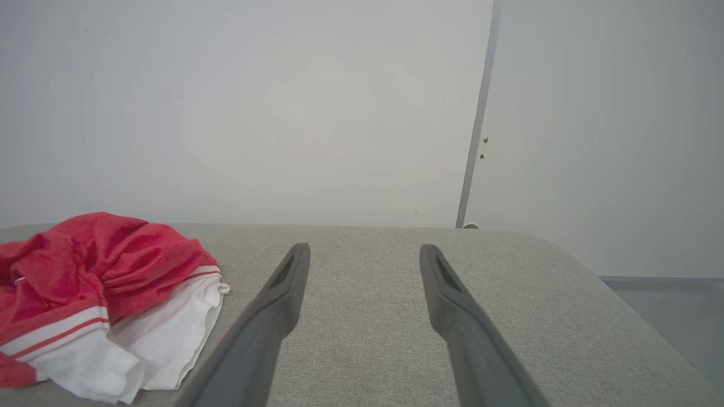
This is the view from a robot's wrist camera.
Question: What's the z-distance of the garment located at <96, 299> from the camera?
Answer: Roughly 21.5 cm from the viewpoint.

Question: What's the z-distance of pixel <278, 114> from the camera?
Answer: Roughly 57.4 cm from the viewpoint.

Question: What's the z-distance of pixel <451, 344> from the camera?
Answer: Roughly 7.6 cm from the viewpoint.

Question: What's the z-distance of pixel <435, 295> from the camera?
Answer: Roughly 8.5 cm from the viewpoint.

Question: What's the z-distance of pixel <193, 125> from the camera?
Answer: Roughly 58.2 cm from the viewpoint.

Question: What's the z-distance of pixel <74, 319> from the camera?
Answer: Roughly 19.8 cm from the viewpoint.

